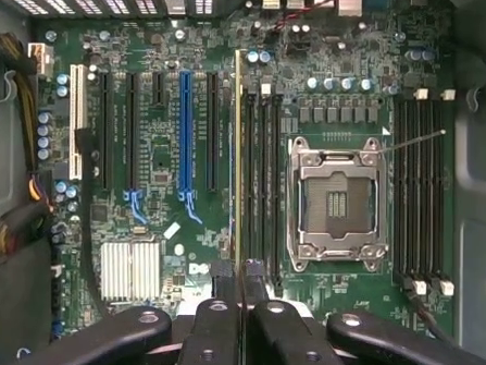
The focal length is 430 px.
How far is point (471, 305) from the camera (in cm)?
31.3
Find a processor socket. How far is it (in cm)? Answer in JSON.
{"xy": [336, 187], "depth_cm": 32.9}
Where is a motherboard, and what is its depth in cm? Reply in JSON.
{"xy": [263, 135], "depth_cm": 33.1}
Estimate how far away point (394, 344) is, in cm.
8.8
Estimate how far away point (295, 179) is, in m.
0.331
